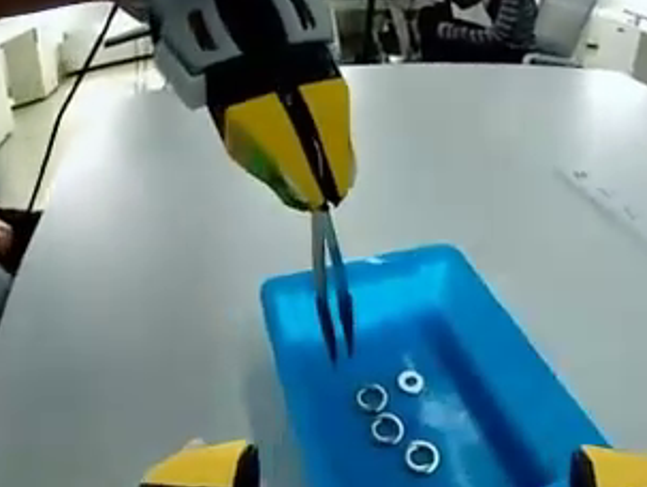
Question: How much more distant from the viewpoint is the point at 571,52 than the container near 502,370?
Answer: The gap is 1724mm.

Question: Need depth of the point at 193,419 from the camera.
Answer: Looks like 239mm.

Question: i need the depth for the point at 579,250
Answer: I'd estimate 344mm.

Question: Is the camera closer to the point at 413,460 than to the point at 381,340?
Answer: Yes.

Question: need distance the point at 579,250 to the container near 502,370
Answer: I'd say 183mm.

